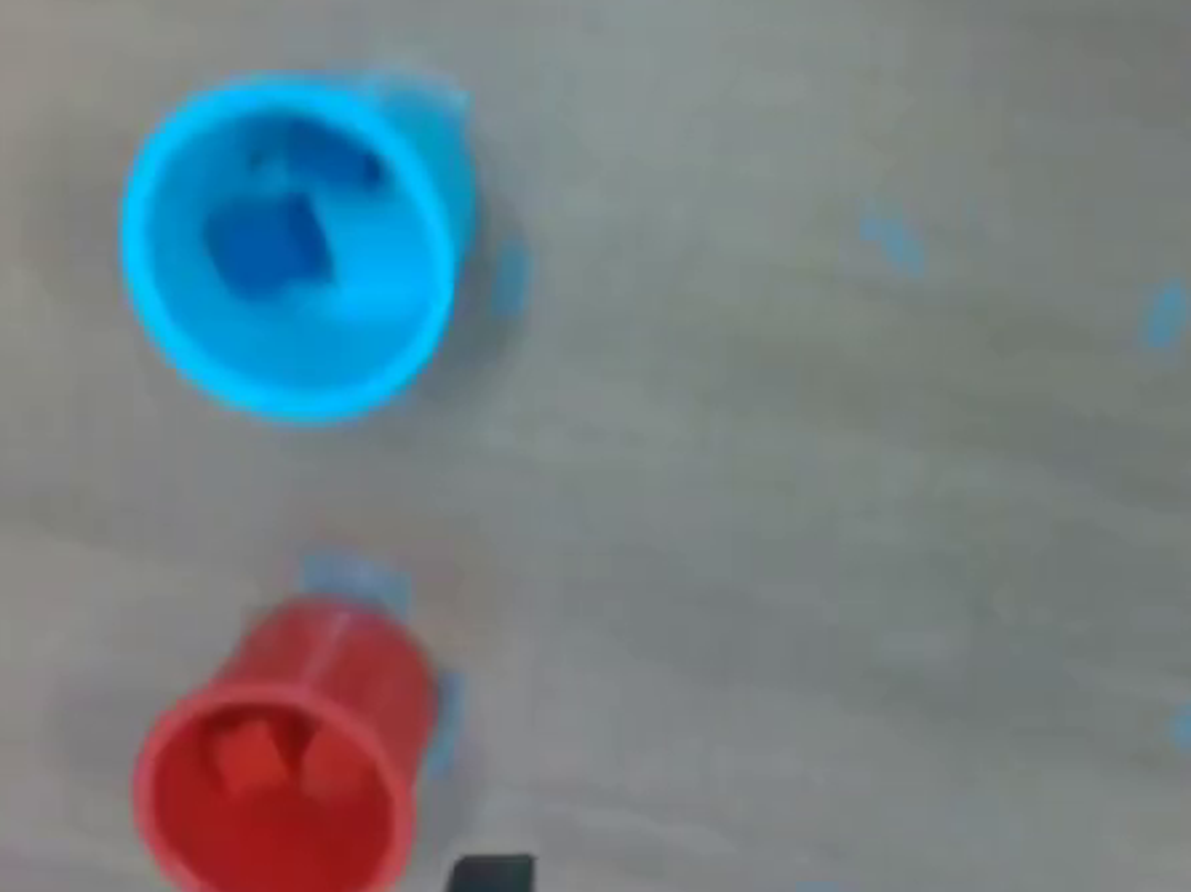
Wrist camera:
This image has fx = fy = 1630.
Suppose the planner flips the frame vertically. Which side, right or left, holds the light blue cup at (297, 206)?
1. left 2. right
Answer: 1. left
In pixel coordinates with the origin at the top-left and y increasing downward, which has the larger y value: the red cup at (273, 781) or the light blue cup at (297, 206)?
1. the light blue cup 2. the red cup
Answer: 2. the red cup
